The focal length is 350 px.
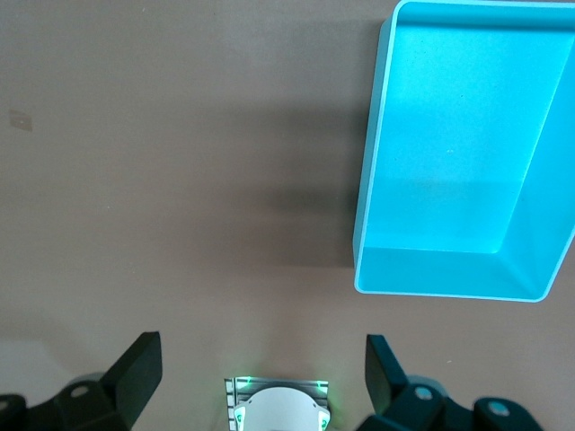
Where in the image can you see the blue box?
[369,180]

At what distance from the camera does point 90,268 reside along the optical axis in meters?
0.559

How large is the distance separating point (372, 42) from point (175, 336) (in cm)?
55.6

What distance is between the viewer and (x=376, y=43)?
40.3 centimetres

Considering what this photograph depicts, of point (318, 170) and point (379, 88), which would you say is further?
point (318, 170)

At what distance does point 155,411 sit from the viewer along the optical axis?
711 millimetres

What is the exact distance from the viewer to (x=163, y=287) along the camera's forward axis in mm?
571

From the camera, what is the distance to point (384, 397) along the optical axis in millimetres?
118

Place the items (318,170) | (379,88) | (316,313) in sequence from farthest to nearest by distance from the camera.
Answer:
(316,313), (318,170), (379,88)

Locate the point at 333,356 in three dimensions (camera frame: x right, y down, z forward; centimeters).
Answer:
(7.9, 25.1, 62.2)

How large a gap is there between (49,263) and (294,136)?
1.466ft

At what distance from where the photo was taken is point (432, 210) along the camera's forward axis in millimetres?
490

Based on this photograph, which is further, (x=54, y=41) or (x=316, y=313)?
(x=316, y=313)

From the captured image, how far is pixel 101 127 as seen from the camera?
1.508ft

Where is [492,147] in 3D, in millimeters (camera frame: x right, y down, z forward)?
(264, -90, 449)

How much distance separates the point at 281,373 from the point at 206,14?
586mm

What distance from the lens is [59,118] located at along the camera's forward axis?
457mm

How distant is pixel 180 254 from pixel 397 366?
0.469 metres
